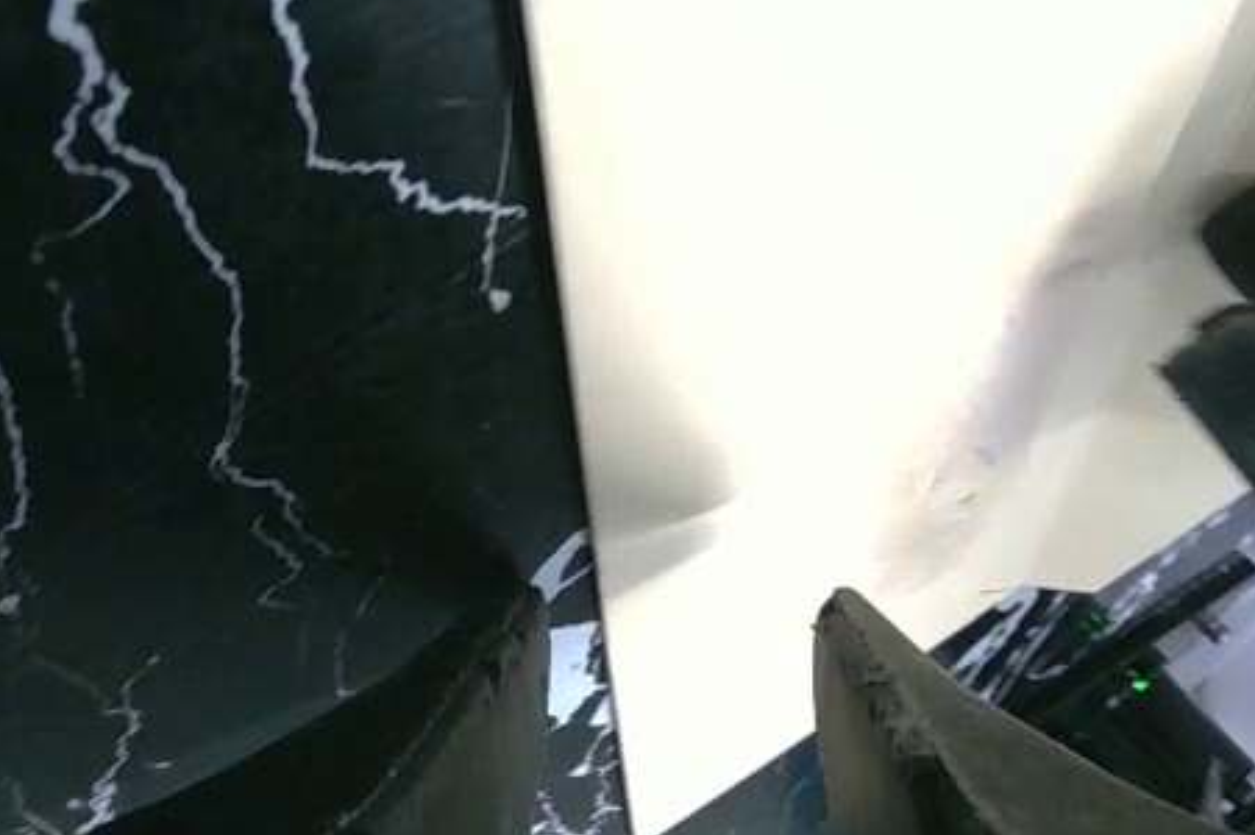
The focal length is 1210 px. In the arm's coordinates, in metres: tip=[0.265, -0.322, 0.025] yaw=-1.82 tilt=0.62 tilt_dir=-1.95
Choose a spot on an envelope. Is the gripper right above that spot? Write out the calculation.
Envelope: pixel (936, 18)
Spot straight below the gripper: (631, 546)
Gap right in the picture ≈ 0.038 m
Gap up in the picture ≈ 0.062 m
Picture right, in the arm's axes = (cos(yaw), sin(yaw)) = (cos(-1.82), sin(-1.82)) = (-0.247, -0.969)
Picture up, in the arm's axes = (-sin(yaw), cos(yaw)) = (0.969, -0.247)
Move = gap right × picture right + gap up × picture up = 0.038 × (-0.247, -0.969) + 0.062 × (0.969, -0.247) = (0.051, -0.052) m
Goal = tip + move = (0.265, -0.322) + (0.051, -0.052) = (0.316, -0.374) m
Distance to move = √(0.051² + (-0.052)²) = 0.073 m
Lined up (within 0.02 m)? 0.073 ≥ 0.02, so no
